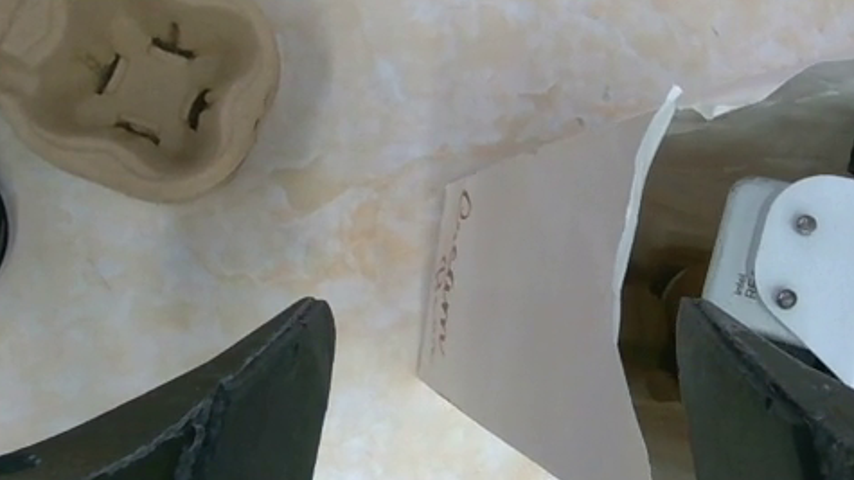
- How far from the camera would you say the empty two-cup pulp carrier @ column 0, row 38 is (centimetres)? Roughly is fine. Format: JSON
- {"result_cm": 33}
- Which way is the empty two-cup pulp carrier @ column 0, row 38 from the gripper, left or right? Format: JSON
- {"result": "left"}
